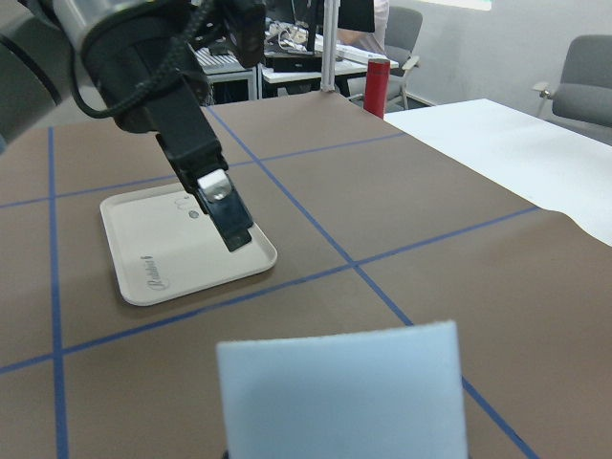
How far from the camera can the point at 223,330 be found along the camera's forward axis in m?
0.546

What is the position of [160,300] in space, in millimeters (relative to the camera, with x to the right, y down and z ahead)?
(-193, 96, 581)

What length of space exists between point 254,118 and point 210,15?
35.37 inches

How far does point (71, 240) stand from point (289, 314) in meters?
0.383

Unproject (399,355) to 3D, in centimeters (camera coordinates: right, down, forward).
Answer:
(1.9, 2.6, 9.0)

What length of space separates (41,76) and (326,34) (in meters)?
1.059

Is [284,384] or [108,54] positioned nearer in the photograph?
[284,384]

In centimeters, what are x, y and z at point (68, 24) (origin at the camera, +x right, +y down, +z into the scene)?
(-15.8, -13.4, 29.1)

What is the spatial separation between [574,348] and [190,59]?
530 mm

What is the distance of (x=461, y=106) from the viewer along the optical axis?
160.8cm

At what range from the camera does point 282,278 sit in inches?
24.81

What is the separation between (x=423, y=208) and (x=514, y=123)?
0.879 m

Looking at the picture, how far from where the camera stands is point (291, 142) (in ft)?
3.458

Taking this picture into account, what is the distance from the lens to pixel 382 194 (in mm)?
844

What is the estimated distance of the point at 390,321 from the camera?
564 millimetres

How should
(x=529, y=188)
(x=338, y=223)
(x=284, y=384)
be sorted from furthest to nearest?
1. (x=529, y=188)
2. (x=338, y=223)
3. (x=284, y=384)

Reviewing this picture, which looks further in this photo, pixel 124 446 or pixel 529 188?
pixel 529 188

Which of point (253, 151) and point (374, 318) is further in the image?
point (253, 151)

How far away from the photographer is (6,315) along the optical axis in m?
0.561

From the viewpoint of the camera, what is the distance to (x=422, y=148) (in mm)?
1034

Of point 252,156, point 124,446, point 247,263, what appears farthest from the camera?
point 252,156

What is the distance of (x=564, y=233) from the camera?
29.15 inches

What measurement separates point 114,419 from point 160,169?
576 mm
